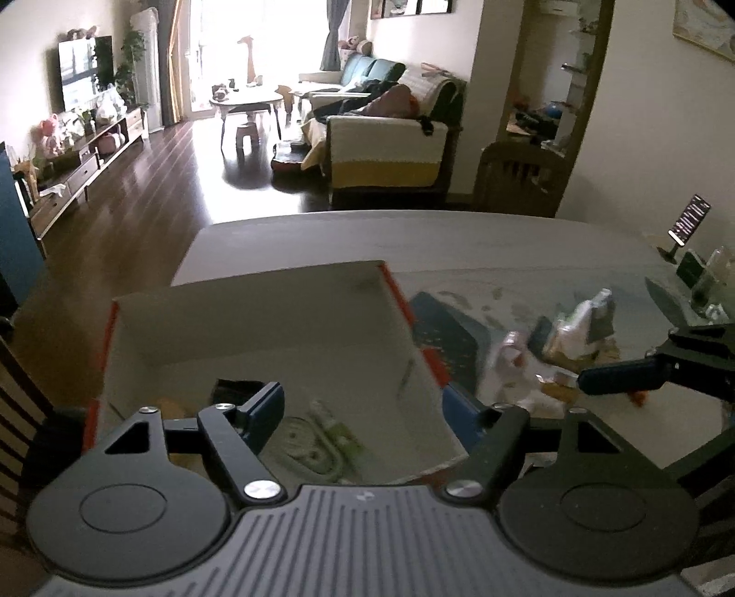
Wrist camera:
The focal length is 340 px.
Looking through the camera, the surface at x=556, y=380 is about 357 mm away.
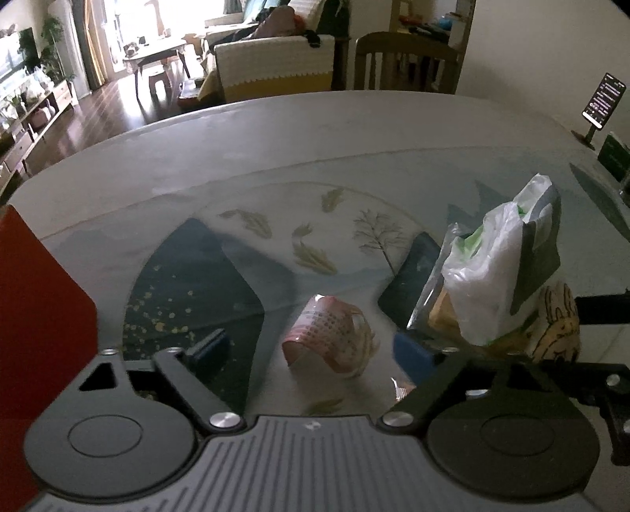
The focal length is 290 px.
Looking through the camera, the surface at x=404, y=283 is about 198 mm away.
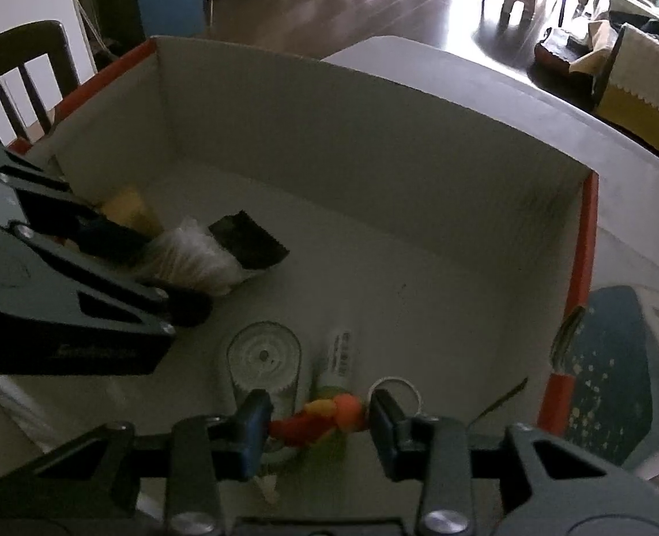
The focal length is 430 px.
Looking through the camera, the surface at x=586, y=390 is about 225 mm away.
